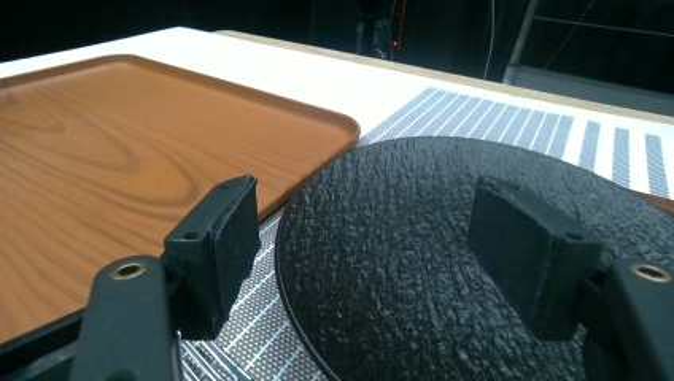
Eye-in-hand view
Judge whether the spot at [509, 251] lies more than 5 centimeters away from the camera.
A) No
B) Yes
B
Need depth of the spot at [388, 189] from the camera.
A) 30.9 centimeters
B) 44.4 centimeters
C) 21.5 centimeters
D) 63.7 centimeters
C
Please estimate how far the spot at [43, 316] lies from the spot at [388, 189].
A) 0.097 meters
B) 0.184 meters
B
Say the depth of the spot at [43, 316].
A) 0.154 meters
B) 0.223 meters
A
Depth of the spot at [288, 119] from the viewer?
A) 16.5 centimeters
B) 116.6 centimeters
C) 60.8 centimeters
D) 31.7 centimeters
D
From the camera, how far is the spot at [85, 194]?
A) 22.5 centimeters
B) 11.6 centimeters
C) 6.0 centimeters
A
